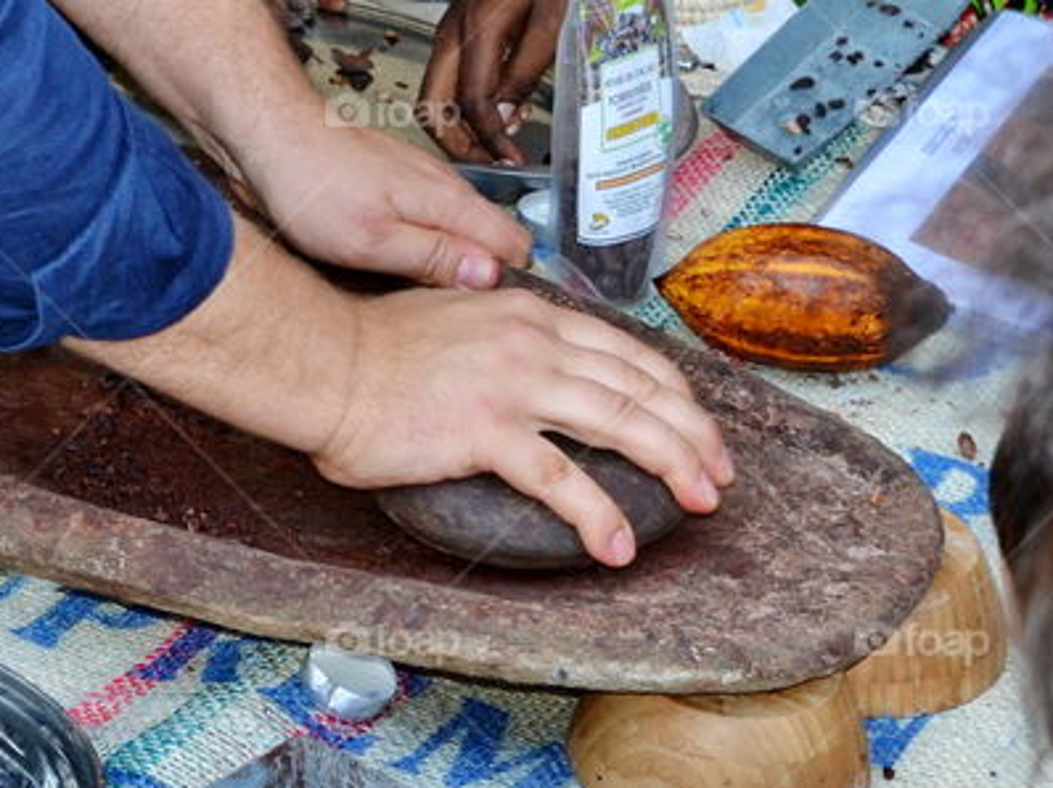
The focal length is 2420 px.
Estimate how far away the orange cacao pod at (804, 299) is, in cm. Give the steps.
Opposite edges: (665, 273), (942, 328)
Actual size ~ 22.3 cm
Apparent size = sqrt((942 - 665)**2 + (328 - 273)**2) = 282 px
Depth = focal length * actual size / apparent size = 2420 * 22.3 / 282 = 191.4 cm
